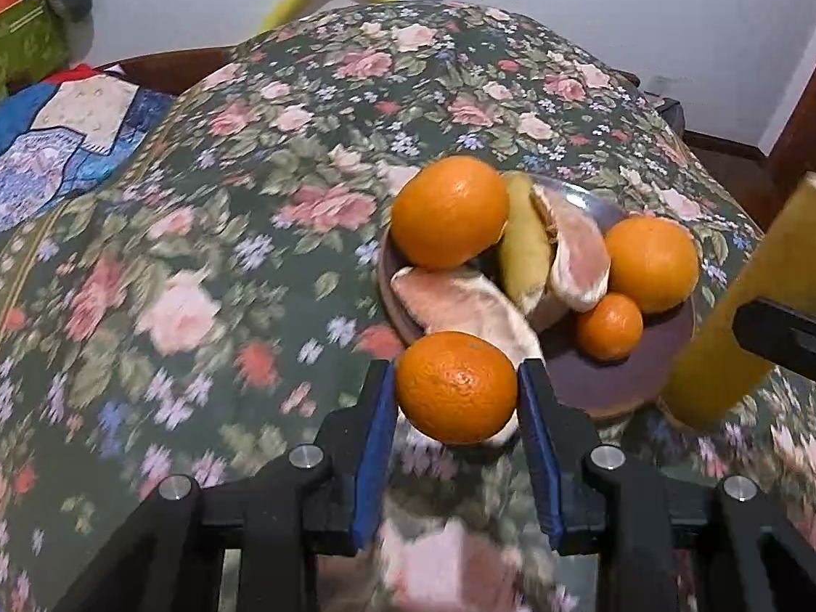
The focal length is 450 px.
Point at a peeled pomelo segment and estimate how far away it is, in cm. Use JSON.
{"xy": [459, 300], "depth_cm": 22.0}
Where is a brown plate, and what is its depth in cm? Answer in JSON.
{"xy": [601, 389], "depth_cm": 21.5}
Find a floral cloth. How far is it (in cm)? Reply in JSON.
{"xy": [186, 313], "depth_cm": 18.9}
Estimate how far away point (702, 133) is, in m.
1.876
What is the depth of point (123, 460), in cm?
13.0
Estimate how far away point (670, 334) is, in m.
0.244
